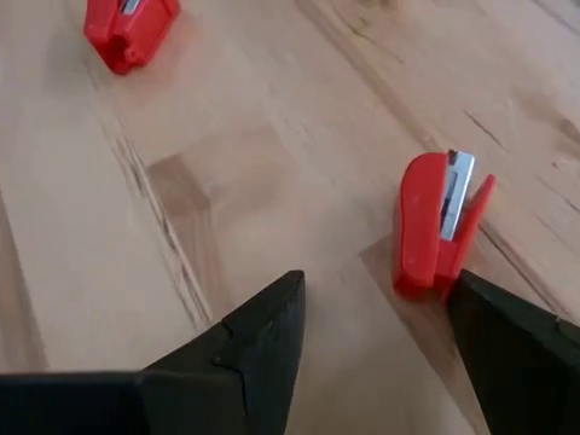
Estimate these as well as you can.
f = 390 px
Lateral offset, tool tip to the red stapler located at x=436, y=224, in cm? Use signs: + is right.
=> 1.3
